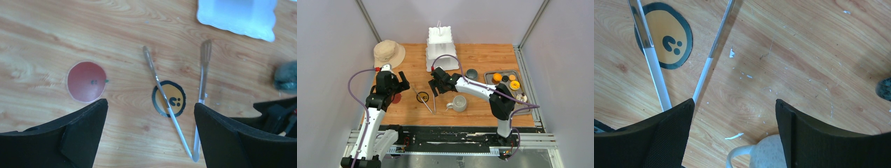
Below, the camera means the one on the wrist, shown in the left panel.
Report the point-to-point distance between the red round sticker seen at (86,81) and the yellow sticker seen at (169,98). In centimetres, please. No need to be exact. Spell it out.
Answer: nineteen centimetres
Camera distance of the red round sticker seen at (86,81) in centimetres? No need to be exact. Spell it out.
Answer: thirty-two centimetres
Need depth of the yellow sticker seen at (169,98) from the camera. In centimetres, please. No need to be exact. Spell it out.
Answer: thirty-six centimetres
